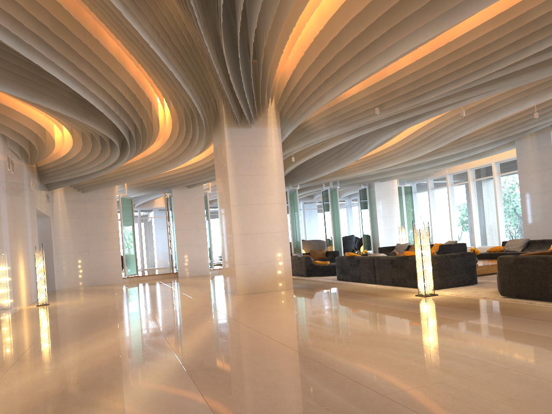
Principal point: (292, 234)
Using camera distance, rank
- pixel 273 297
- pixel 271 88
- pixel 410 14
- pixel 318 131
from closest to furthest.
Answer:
pixel 410 14 → pixel 273 297 → pixel 271 88 → pixel 318 131

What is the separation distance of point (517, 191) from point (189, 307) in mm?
14170

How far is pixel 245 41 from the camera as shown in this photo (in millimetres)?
9148

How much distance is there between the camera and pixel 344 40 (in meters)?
6.88

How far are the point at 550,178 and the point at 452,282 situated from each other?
7.37 meters

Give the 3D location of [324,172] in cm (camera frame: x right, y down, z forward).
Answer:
(122, -238, 1842)

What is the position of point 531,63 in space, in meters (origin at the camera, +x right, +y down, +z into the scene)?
(3.79, -2.70, 7.57)

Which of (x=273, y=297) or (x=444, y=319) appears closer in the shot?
(x=444, y=319)

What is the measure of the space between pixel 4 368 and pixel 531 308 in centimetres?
570

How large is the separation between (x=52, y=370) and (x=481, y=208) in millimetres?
18331

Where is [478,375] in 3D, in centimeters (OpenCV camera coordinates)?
(125, 95, 321)

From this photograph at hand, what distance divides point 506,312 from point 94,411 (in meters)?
4.44

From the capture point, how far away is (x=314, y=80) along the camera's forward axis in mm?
8461

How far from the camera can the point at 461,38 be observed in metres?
7.44

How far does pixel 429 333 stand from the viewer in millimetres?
4647

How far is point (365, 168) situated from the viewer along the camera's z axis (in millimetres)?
18455

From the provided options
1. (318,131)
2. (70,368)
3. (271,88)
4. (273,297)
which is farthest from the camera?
(318,131)

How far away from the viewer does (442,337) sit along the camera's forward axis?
446 centimetres

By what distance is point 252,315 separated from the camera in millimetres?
6840

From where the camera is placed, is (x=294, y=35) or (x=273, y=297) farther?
(x=273, y=297)

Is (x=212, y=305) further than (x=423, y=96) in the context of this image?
No

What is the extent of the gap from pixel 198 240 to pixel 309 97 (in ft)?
37.0

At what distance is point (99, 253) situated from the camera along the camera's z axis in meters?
18.2
